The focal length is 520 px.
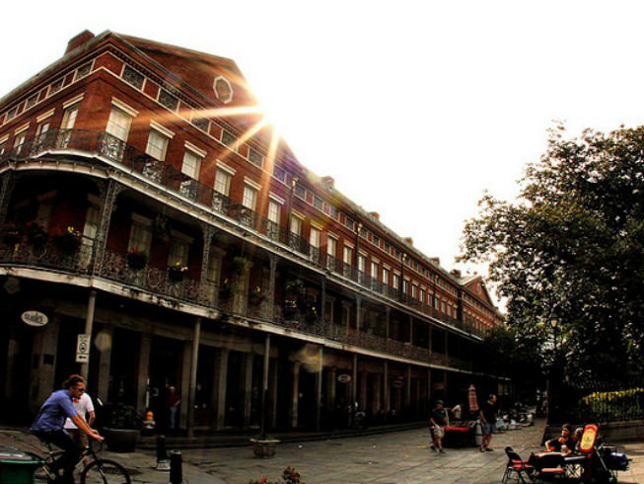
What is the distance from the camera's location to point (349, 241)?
29692 millimetres

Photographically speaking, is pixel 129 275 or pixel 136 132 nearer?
pixel 129 275

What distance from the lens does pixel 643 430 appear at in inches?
549

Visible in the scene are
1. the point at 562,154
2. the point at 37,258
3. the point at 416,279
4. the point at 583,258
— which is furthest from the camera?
the point at 416,279

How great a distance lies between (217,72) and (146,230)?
7.56m

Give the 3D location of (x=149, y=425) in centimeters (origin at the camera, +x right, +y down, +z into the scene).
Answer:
(-466, 495, 1425)

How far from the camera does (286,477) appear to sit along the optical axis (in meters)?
8.41

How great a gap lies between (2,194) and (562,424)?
1760 cm

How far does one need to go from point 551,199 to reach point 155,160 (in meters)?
17.4

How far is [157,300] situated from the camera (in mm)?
14727

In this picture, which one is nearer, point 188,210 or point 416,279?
point 188,210

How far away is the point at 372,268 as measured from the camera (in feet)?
106

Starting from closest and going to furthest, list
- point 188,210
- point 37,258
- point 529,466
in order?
point 529,466, point 37,258, point 188,210

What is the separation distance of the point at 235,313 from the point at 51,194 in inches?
259

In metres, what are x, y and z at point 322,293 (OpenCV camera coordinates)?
(0.05, 2.21, 22.12)

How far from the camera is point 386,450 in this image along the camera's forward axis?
16.2 metres

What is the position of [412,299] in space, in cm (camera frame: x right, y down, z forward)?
(620, 394, 3505)

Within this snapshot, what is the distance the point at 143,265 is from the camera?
47.8ft

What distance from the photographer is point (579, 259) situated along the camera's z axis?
2036 centimetres

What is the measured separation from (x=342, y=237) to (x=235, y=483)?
19.9 metres

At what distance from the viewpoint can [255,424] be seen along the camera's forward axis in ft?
68.5

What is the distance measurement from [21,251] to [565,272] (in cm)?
1972

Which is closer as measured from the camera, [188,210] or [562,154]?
[188,210]
